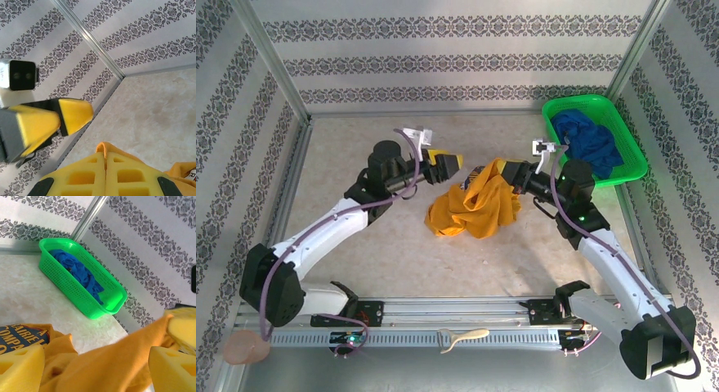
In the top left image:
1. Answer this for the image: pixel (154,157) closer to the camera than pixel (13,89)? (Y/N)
N
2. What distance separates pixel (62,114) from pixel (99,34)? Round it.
68 centimetres
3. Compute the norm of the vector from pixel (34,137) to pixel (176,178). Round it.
25 centimetres
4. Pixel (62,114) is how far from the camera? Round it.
24 centimetres
